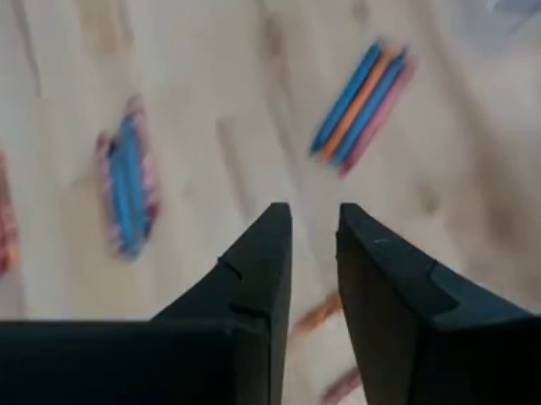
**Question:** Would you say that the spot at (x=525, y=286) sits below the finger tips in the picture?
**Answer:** Yes

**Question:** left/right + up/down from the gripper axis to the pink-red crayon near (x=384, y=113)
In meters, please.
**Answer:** 0.062 m to the right; 0.027 m down

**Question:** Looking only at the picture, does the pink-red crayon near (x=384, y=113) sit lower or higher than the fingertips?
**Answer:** Higher

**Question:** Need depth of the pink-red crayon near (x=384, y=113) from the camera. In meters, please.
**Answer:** Approximately 0.312 m

